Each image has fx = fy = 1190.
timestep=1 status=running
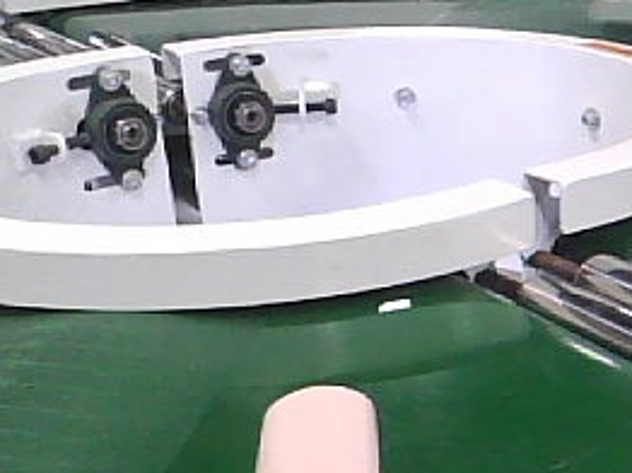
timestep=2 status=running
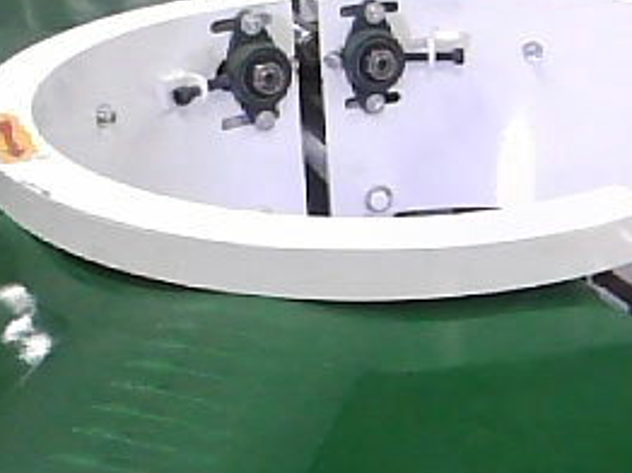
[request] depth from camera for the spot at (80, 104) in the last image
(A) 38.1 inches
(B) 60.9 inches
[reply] A
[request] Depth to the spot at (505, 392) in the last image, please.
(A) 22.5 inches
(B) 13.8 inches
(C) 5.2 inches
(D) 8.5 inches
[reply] A
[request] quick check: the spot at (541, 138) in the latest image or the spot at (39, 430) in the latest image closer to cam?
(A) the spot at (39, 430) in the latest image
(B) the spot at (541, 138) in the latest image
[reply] A
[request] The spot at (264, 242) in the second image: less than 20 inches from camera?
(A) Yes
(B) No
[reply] B
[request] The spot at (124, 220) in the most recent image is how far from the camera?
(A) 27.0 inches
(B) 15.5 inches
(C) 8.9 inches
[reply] A
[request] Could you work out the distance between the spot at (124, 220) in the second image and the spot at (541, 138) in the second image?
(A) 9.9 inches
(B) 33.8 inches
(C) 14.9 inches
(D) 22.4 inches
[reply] D
